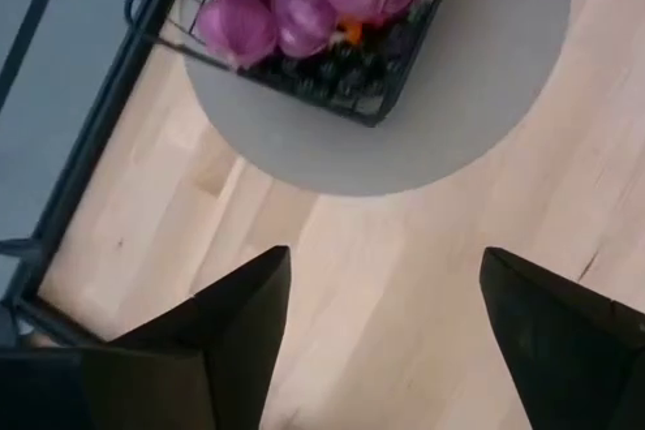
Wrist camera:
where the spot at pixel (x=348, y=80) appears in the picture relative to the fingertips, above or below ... Above.
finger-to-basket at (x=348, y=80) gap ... 0.281 metres.
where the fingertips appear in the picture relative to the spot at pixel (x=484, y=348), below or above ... Above.
